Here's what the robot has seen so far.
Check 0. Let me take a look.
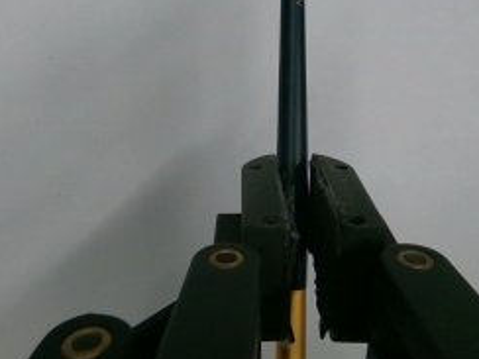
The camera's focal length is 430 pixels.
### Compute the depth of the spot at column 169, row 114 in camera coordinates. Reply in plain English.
From the viewpoint of this photo, the spot at column 169, row 114 is 15.7 centimeters away.

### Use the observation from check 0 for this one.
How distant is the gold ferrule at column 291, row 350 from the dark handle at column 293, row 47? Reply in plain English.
The actual distance between the dark handle at column 293, row 47 and the gold ferrule at column 291, row 350 is close to 6.4 centimeters.

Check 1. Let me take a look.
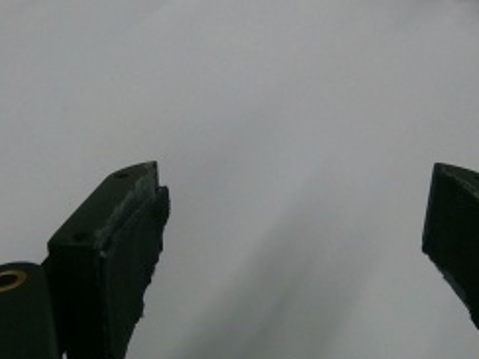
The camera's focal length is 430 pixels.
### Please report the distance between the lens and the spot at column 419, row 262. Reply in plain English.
From where the picture was taken, the spot at column 419, row 262 is about 18.7 centimeters away.

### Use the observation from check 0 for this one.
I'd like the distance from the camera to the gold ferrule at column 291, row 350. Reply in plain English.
The gold ferrule at column 291, row 350 is at a depth of 8.3 centimeters.

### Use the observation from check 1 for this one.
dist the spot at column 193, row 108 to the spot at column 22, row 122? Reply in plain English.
From the spot at column 193, row 108 to the spot at column 22, row 122 it is 8.3 centimeters.

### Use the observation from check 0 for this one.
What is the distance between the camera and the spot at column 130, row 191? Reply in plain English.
The z-distance from the camera to the spot at column 130, row 191 is 15.1 centimeters.

